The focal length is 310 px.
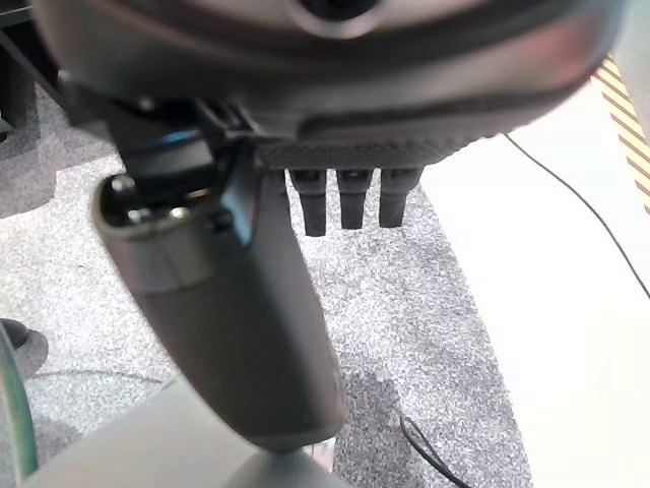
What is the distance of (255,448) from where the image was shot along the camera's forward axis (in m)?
0.092

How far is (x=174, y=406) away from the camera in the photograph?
111 millimetres

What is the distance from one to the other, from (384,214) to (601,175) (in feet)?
2.348

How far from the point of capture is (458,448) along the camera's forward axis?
0.438 m

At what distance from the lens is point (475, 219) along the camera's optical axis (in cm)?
54.4

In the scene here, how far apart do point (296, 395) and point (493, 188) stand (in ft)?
1.994

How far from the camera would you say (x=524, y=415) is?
1.498 ft

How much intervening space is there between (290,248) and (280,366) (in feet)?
0.093

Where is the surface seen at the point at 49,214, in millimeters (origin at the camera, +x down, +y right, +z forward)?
(-65, -433, 485)

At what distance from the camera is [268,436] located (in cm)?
8.3

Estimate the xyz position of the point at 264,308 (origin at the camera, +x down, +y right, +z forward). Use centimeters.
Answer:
(1.2, -1.2, 6.5)

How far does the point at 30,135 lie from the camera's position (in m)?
0.521

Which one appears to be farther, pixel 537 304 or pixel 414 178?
pixel 537 304

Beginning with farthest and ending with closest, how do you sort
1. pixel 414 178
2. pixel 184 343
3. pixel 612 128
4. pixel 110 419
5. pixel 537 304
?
pixel 612 128 → pixel 537 304 → pixel 110 419 → pixel 414 178 → pixel 184 343

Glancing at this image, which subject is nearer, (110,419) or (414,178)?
(414,178)

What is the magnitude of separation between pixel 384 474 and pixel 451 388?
0.155 meters

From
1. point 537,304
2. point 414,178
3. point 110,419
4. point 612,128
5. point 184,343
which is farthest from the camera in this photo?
point 612,128

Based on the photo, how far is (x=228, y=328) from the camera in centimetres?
6.3

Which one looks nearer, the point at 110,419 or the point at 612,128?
the point at 110,419

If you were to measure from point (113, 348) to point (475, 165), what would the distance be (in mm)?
682

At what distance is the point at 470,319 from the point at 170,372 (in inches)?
18.40

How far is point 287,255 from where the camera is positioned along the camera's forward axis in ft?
0.232

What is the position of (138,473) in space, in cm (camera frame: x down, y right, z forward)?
(5.7, -4.8, 7.9)
